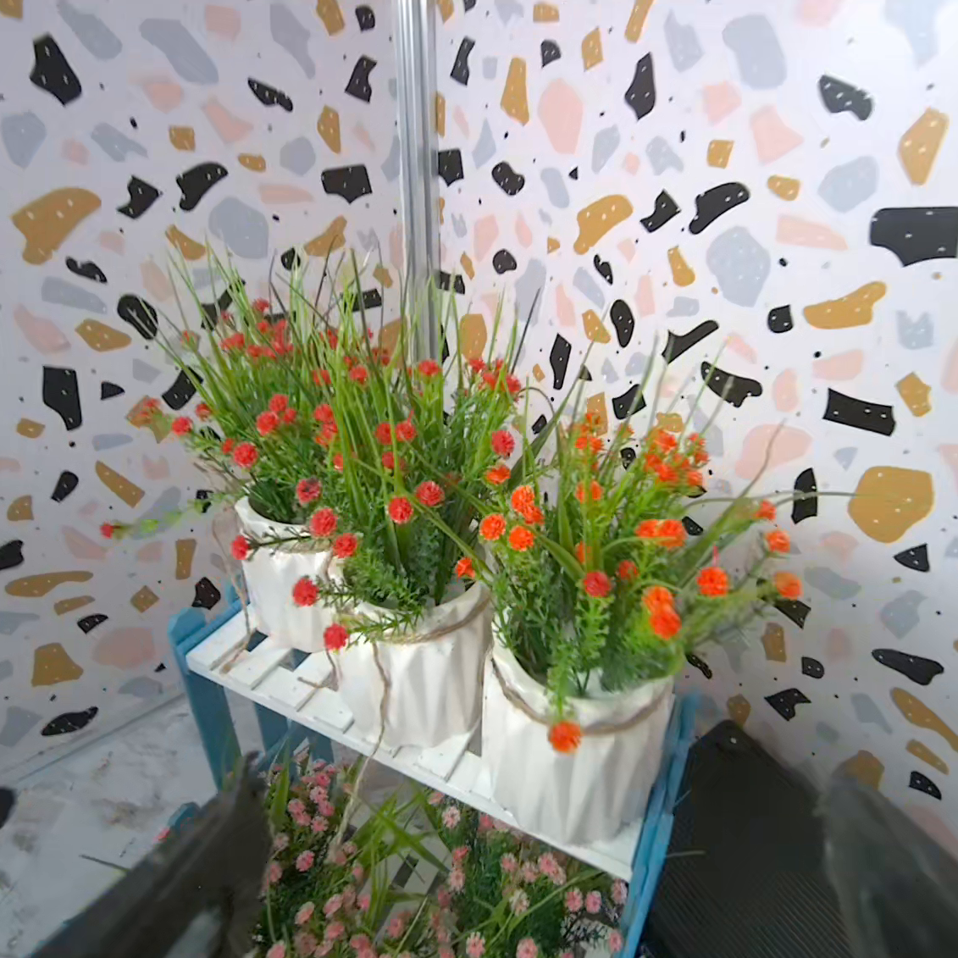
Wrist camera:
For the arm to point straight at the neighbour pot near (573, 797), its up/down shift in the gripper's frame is 134 mm down.
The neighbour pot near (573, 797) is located 167 mm from the end effector's fingertips.
